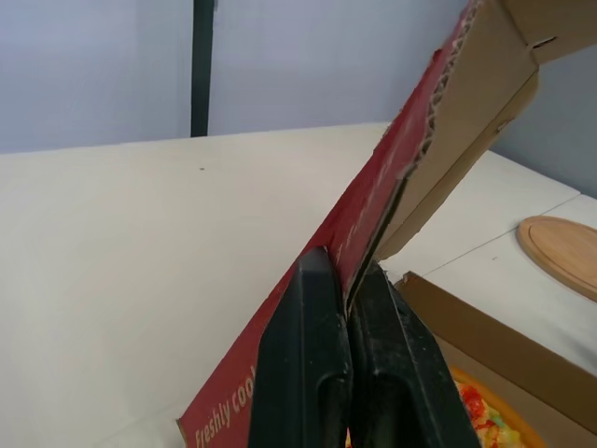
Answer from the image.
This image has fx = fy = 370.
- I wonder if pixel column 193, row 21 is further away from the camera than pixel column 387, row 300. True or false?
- true
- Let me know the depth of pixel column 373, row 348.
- 6.1 centimeters
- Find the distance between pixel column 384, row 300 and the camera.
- 7.0 centimeters
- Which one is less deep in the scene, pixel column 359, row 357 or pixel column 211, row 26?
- pixel column 359, row 357
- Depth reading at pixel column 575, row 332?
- 36.4 centimeters
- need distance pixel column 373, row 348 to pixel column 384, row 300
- 1.2 centimeters
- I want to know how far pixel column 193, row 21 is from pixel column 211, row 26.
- 3.2 centimeters
